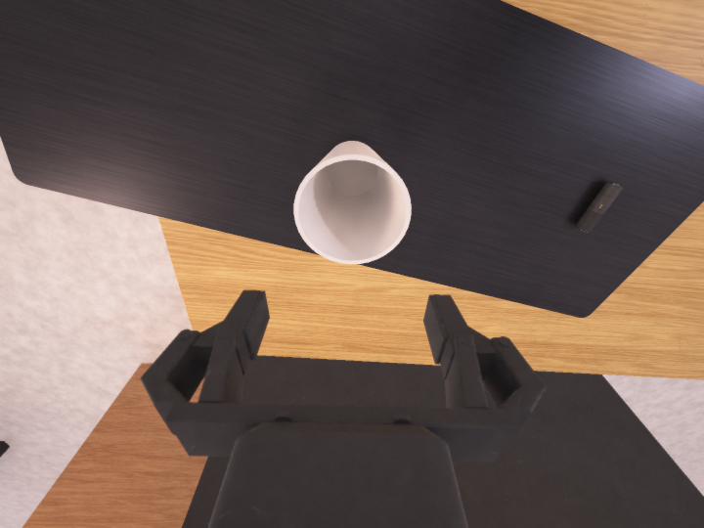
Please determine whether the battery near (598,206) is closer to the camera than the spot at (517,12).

no

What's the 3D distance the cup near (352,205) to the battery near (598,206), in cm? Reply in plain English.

Measured in 3D, the distance from the cup near (352,205) to the battery near (598,206) is 24.4 cm.

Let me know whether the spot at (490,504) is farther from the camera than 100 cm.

no

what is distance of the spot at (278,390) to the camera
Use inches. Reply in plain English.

In camera coordinates, the spot at (278,390) has a depth of 24.8 in.

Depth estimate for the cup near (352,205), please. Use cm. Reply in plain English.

In this image, the depth of the cup near (352,205) is roughly 27.3 cm.

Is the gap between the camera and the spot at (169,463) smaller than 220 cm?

yes

